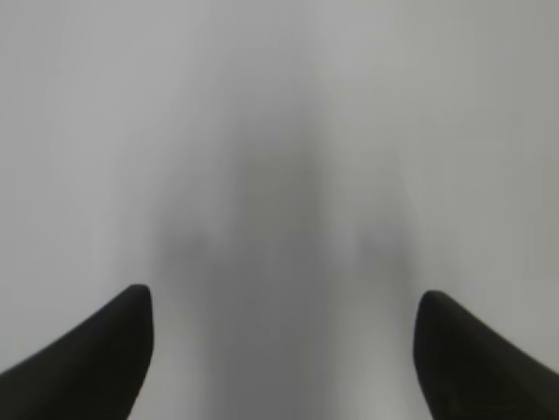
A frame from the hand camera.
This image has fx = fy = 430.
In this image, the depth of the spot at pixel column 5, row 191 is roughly 273 millimeters.
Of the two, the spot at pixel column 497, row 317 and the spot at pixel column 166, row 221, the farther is the spot at pixel column 166, row 221.
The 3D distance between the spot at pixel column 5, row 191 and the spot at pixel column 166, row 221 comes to 110 millimeters.
